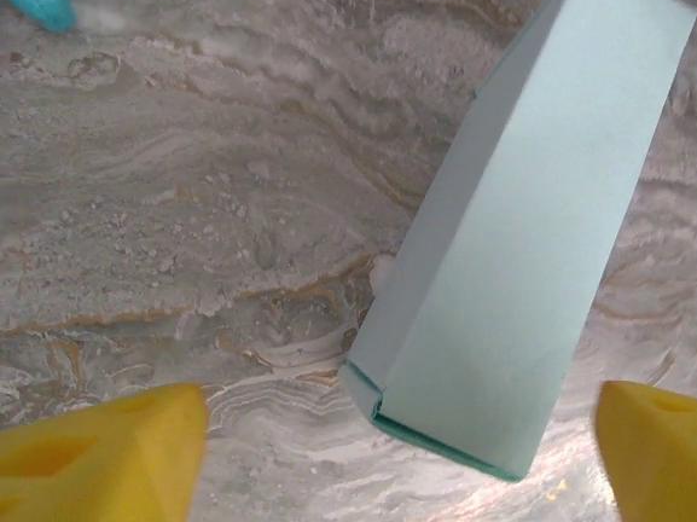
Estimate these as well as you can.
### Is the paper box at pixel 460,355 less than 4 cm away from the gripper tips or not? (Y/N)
Y

